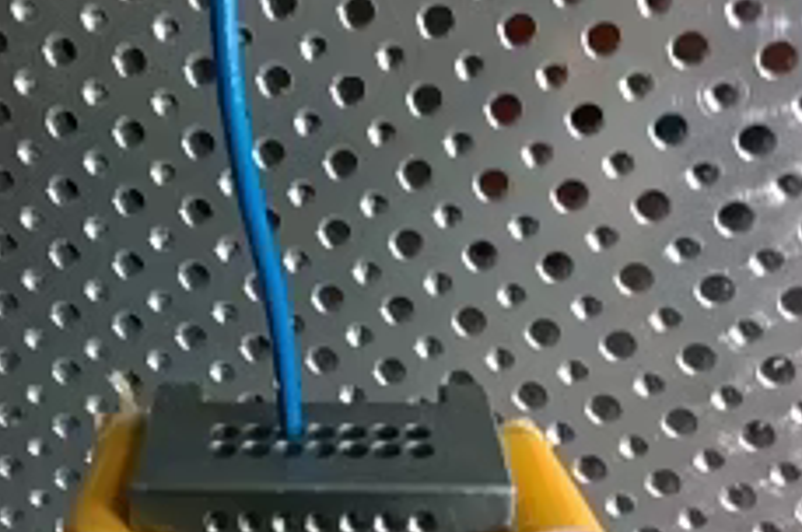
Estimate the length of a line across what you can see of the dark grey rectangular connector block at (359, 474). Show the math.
True size ≈ 4.0 cm
Opposite edges: (134, 474), (506, 474)
Size in pixels = 506 − 134 = 372 px
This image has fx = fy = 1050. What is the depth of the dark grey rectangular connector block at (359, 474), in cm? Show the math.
Distance from the camera = focal length × true size ÷ size in pixels = 1050 × 4.0 ÷ 372 = 11.3 cm
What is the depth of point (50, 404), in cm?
33.5
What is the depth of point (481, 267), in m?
0.286
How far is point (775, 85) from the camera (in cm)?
25.1
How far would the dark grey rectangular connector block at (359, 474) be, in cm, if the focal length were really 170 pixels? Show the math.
Distance from the camera = focal length × true size ÷ size in pixels = 170 × 4.0 ÷ 372 = 1.8 cm
